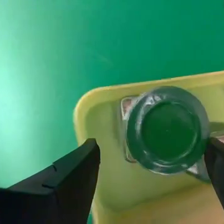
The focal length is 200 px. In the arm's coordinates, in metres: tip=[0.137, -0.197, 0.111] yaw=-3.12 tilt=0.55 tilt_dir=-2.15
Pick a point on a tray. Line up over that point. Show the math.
Tray: at (100, 106)
Where the gripper would land: (151, 149)
Error right in the image ≈ -0.012 m
Error up in the image ≈ 0.034 m
Image right, in the arm's axes = (cos(yaw), sin(yaw)) = (cos(-3.12), sin(-3.12)) = (-1.000, -0.022)
Image up, in the arm's axes = (-sin(yaw), cos(yaw)) = (0.022, -1.000)
Move = error right × image right + error up × image up = -0.012 × (-1.000, -0.022) + 0.034 × (0.022, -1.000) = (0.013, -0.034) m
Goal = tip + move = (0.137, -0.197) + (0.013, -0.034) = (0.150, -0.231) m
Distance to move = √(0.013² + (-0.034)²) = 0.036 m
Already lined up (within 0.02 m)? 0.036 ≥ 0.02, so no
